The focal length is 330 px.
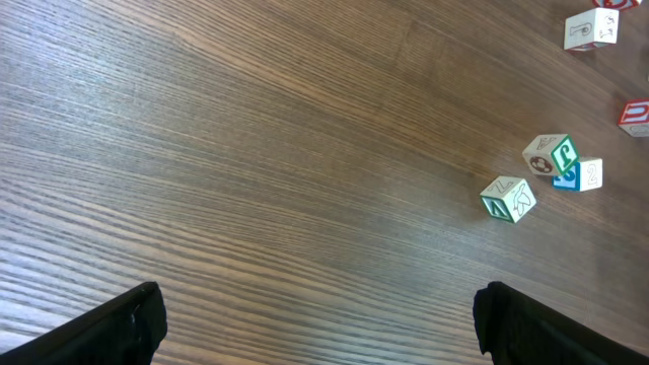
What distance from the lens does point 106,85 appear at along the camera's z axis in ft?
0.712

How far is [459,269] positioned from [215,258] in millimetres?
227

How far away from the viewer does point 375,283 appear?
293 mm

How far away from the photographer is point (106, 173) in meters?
0.222

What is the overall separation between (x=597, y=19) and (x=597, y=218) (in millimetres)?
212

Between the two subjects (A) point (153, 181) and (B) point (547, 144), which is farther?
(B) point (547, 144)

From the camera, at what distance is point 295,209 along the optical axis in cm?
26.4

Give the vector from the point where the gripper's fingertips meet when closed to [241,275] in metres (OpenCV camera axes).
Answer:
(-0.064, 0.038, 0.161)

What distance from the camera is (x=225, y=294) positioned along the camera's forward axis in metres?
0.254

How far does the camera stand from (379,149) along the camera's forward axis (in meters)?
0.281

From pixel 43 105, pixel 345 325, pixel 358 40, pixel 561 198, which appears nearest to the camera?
pixel 43 105

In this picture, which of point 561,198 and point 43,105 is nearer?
point 43,105

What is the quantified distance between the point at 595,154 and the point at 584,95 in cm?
6.7

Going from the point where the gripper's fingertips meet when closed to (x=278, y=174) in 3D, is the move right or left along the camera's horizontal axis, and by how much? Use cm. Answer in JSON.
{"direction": "left", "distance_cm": 3.5}

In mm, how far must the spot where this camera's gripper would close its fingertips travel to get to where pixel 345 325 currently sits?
214

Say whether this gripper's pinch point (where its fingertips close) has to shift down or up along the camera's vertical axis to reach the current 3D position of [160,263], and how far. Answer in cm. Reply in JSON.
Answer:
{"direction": "down", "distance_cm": 2.4}

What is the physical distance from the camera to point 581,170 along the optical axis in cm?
31.5

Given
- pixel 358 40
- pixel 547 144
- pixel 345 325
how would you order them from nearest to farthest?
pixel 358 40
pixel 345 325
pixel 547 144

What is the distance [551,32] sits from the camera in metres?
0.325

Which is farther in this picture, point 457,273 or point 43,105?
point 457,273

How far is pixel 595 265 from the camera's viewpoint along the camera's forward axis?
379mm

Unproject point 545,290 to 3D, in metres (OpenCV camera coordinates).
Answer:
(0.242, 0.118, 0.358)

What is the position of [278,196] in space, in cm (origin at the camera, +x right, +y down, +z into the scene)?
(-3.6, 1.0, 25.9)

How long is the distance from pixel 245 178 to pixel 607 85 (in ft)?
1.305

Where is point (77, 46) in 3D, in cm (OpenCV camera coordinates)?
(-16.0, -8.9, 21.0)

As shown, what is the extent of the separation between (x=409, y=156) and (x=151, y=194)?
8.18 inches

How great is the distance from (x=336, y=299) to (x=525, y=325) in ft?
0.719
